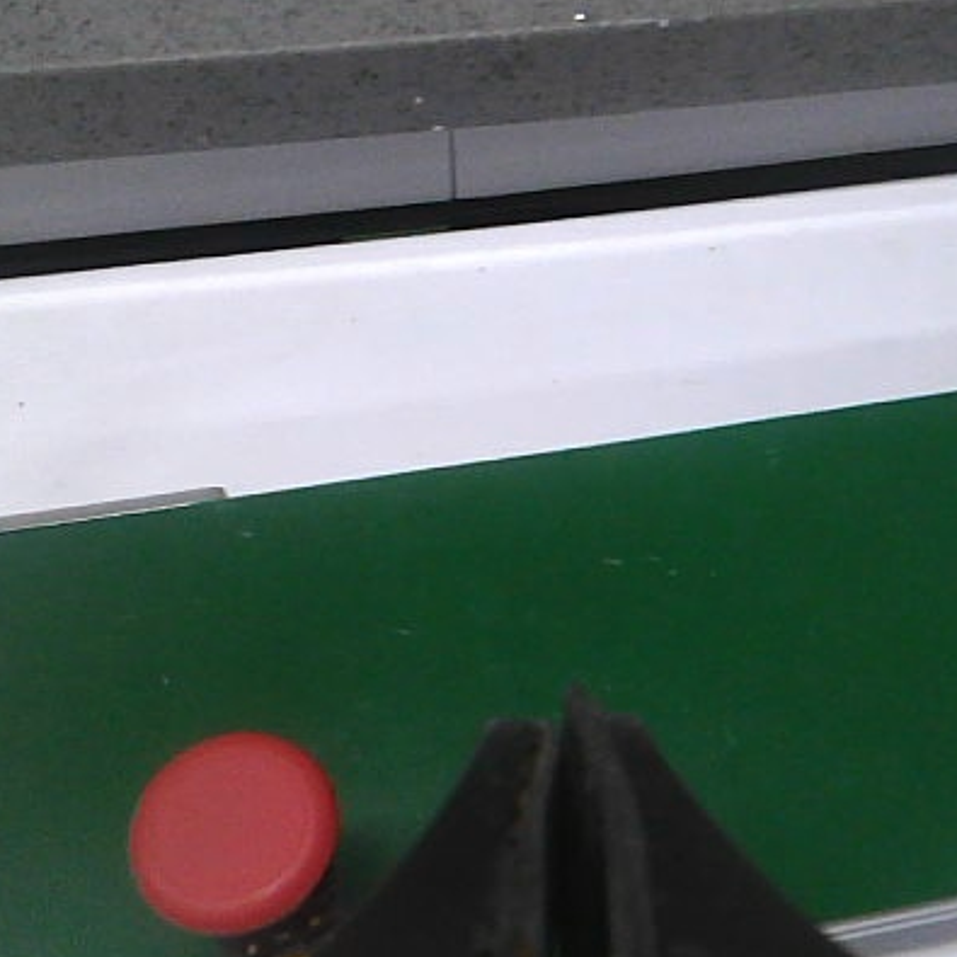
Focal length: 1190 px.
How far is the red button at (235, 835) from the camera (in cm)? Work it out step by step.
True size ~ 4.0 cm
Edge pixels: (166, 766), (301, 901)
Size in pixels = sqrt((301 - 166)**2 + (901 - 766)**2) = 191 px
Depth = focal length * true size / size in pixels = 1190 * 4.0 / 191 = 24.9 cm
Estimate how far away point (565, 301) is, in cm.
47.0
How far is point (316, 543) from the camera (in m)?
0.335
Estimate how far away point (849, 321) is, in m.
0.469
